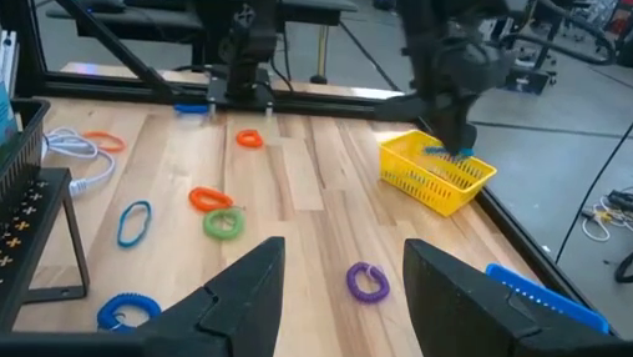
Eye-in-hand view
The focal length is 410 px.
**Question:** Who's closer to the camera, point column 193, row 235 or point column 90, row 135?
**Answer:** That would be point column 193, row 235.

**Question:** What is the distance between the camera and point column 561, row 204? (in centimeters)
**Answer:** 234.8 cm.

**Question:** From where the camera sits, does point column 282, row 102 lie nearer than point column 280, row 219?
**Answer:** no

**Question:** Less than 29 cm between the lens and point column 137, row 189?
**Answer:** no

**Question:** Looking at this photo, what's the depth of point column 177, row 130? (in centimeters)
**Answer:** Maybe 67.0 cm.

